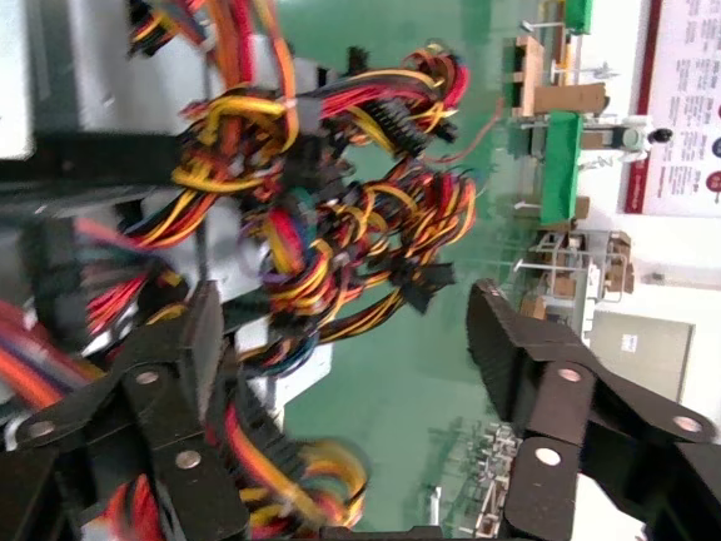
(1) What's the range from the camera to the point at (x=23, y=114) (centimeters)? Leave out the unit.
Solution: 19.0
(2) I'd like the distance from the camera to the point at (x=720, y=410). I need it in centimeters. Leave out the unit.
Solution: 675.9
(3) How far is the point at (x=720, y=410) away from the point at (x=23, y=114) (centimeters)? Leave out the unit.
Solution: 805.4
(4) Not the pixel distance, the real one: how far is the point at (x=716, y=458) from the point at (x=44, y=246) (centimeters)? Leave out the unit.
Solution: 17.9
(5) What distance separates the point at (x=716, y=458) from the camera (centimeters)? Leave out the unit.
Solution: 9.4
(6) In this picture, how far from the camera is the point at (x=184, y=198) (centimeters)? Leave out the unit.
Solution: 22.9
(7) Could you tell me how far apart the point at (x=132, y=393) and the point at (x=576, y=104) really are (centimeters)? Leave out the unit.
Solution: 597.4
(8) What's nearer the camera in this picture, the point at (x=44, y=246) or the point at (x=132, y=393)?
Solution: point at (x=132, y=393)
